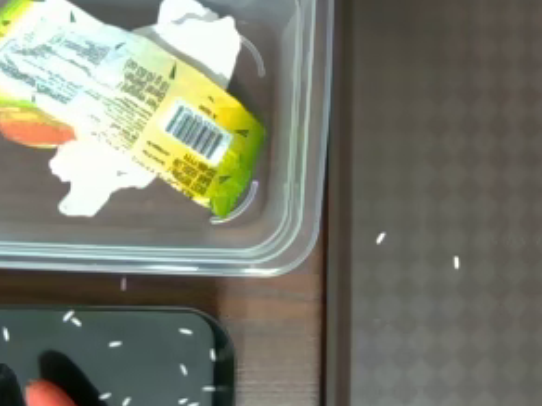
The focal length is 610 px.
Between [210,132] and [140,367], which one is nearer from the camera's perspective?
[210,132]

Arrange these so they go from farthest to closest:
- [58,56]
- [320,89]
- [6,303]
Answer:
[6,303] → [58,56] → [320,89]

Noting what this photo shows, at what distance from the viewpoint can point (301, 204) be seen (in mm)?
218

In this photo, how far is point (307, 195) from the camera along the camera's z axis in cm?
21.7

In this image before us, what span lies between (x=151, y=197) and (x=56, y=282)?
0.063 m

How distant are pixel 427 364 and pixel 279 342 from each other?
0.263ft

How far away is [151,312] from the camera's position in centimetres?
31.0

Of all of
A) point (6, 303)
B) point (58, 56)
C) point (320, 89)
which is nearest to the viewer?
point (320, 89)

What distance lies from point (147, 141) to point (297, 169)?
0.078m

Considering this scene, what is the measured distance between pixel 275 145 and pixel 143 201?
7.3 centimetres

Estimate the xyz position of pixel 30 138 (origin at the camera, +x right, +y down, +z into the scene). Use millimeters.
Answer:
(-112, -31, 288)

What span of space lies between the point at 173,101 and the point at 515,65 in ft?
0.622

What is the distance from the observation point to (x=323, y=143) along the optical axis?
0.218m

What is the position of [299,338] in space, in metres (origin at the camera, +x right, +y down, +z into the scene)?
(0.016, 0.070, 0.318)

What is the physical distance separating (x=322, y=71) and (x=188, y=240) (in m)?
0.128

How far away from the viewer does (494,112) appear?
1.065 ft

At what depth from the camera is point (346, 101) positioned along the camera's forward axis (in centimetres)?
31.9

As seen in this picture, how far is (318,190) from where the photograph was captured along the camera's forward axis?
0.715ft

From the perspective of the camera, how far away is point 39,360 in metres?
0.305

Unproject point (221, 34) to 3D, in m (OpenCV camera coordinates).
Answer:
(-0.023, -0.082, 0.290)

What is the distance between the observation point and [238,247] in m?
0.314

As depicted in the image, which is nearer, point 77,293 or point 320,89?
point 320,89
